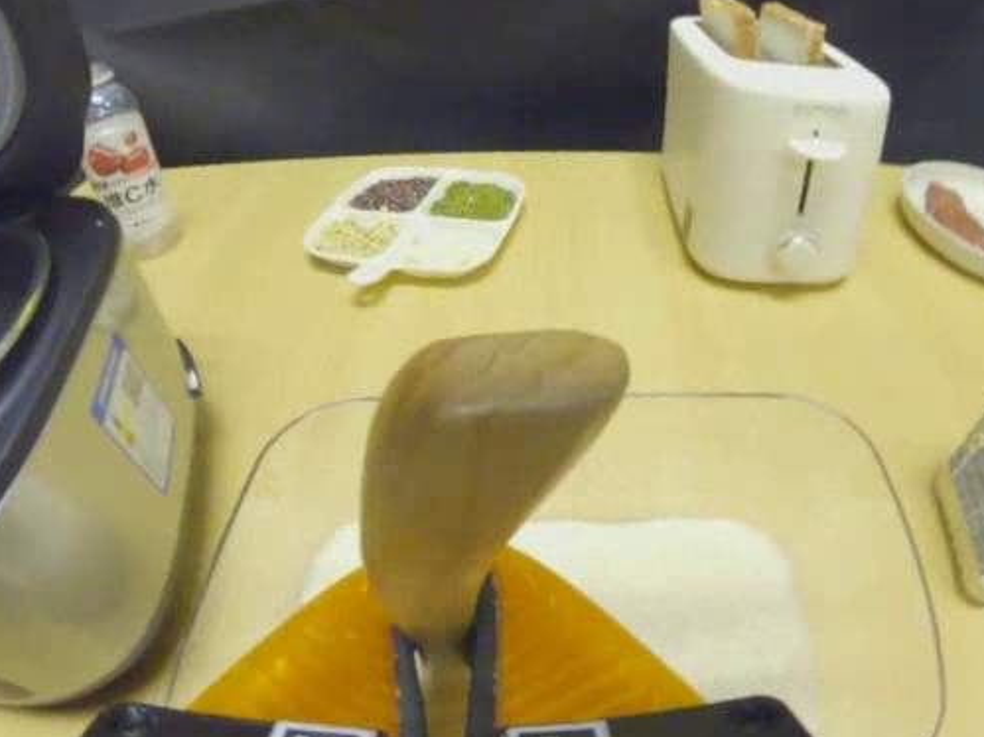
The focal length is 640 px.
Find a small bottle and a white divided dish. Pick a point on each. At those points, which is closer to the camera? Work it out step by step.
Small bottle: pixel (127, 164), depth ~ 47.0 cm
White divided dish: pixel (417, 217), depth ~ 51.9 cm
Depths: 47.0 < 51.9
Answer: small bottle
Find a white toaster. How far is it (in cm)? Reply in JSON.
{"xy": [770, 150], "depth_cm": 33.3}
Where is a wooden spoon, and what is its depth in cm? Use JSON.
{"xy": [472, 481], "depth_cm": 8.4}
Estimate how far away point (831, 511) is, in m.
0.254
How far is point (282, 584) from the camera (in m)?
0.274
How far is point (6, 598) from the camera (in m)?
0.141
